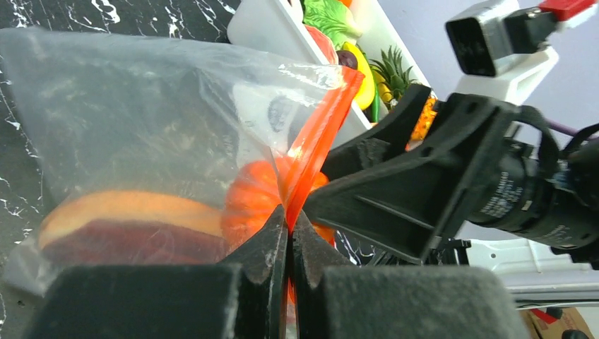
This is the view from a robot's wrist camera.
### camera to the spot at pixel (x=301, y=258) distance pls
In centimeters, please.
It's about 8.2 centimeters away.

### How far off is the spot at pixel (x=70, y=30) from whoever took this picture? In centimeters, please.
Around 35.5 centimeters.

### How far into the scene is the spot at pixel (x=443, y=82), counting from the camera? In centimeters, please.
I'd say 70.4 centimeters.

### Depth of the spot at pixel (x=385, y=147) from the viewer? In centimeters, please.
23.2 centimeters, roughly.

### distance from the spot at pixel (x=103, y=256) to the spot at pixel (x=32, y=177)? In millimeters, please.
Looks like 107 millimeters.

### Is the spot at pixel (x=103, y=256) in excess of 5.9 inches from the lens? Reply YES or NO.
YES

